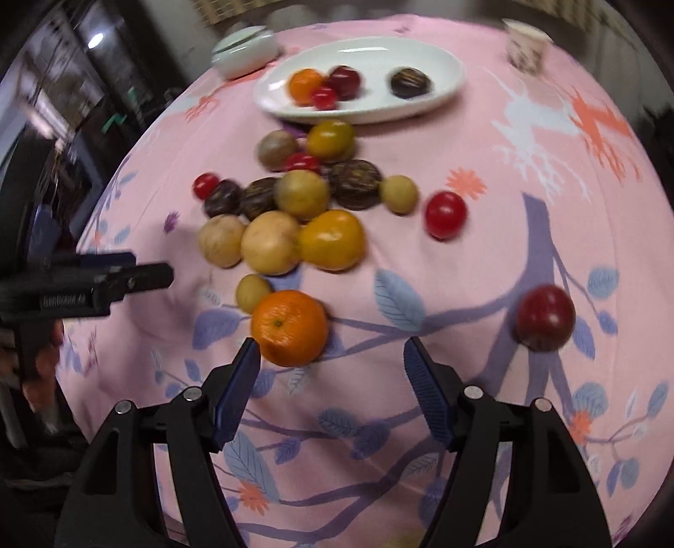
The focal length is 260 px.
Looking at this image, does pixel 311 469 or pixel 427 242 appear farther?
pixel 427 242

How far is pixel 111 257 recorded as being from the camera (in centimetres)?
17.1

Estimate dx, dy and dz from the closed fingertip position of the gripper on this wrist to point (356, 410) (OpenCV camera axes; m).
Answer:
(0.012, 0.042, 0.007)

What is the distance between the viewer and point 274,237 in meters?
0.161

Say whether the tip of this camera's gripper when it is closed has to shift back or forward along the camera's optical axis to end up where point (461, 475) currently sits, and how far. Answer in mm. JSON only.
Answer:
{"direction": "back", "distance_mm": 87}

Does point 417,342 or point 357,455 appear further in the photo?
point 357,455

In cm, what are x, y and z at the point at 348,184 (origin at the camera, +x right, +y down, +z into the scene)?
(1.1, -6.5, 17.7)

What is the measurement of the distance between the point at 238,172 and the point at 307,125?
86mm

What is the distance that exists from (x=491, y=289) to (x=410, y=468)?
12.1 cm

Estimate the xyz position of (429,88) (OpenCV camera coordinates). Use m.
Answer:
(0.100, -0.196, 0.205)

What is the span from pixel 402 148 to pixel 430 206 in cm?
8.2

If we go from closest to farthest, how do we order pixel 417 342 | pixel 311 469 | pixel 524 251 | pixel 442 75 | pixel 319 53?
pixel 417 342, pixel 311 469, pixel 524 251, pixel 442 75, pixel 319 53

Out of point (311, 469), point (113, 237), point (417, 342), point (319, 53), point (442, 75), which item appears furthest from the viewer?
point (319, 53)

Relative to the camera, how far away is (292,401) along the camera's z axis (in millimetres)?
146

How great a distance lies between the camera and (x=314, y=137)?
0.189 meters

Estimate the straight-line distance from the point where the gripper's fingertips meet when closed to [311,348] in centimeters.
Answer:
1.5

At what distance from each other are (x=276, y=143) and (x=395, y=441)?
0.243m

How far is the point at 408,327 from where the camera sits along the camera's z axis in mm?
149

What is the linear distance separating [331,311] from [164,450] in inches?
7.48

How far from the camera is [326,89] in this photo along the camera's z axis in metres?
0.216

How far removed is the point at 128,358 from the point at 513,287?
1.079 feet

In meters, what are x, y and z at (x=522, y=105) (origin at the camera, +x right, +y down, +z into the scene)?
(0.223, -0.202, 0.194)

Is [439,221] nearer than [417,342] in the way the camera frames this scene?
No

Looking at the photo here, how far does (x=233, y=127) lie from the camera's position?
28.1cm

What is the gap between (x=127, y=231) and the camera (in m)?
0.256

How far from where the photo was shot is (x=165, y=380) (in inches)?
6.56

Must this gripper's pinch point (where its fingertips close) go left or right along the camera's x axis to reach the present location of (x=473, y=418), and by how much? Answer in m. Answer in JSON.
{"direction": "right", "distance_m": 0.040}
